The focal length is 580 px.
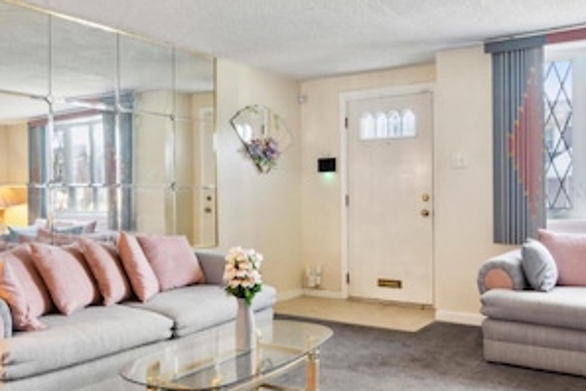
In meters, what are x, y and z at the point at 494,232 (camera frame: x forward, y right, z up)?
(5.11, 1.74, -0.32)

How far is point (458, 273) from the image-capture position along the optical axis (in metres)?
5.31

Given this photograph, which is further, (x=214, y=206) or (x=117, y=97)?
(x=214, y=206)

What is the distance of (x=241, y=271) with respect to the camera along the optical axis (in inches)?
116

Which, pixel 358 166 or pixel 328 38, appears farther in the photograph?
pixel 358 166

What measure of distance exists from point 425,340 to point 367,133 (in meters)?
2.42

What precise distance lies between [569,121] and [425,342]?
230 centimetres

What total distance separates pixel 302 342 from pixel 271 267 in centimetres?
288

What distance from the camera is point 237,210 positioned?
5.70 m

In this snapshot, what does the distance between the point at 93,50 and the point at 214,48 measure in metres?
1.15

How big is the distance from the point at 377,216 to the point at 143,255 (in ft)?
9.57

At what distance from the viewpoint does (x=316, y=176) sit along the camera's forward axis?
6522mm

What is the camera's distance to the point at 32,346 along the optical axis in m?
2.74

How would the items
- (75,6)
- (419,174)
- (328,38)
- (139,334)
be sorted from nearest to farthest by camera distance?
(139,334), (75,6), (328,38), (419,174)

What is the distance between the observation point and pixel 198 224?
533 cm

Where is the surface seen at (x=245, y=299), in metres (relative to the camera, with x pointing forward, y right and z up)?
(3.02, -0.25, -0.54)

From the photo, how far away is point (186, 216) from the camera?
17.1 ft

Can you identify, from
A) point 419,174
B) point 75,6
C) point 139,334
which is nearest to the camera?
point 139,334

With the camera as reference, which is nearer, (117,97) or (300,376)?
(300,376)

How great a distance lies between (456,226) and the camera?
5318mm

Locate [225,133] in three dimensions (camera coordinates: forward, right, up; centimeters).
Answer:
(558, -66, 60)

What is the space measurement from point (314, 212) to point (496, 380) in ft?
10.5

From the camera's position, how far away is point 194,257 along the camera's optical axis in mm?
4482
